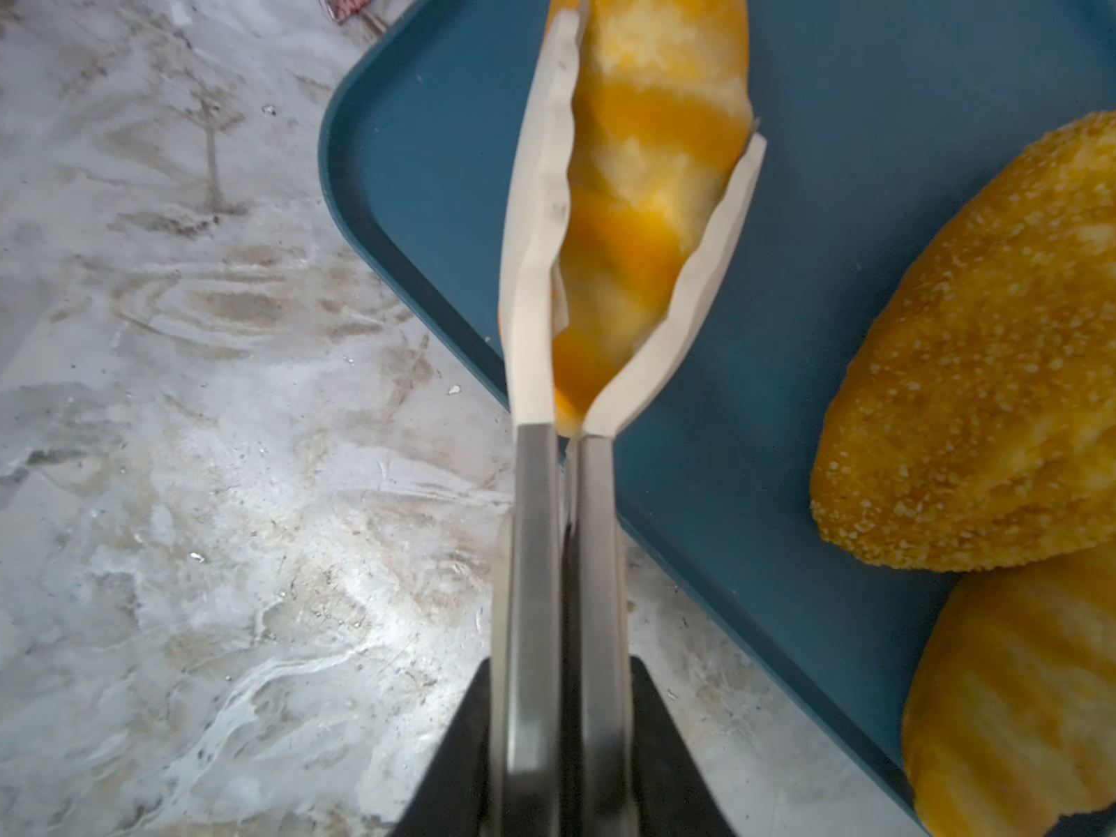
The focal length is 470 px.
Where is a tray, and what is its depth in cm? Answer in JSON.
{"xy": [904, 97], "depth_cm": 17.0}
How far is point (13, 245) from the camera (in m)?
0.148
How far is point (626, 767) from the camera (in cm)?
6.4
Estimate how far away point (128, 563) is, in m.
0.155
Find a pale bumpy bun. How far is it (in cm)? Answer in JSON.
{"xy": [1034, 413], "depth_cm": 12.4}
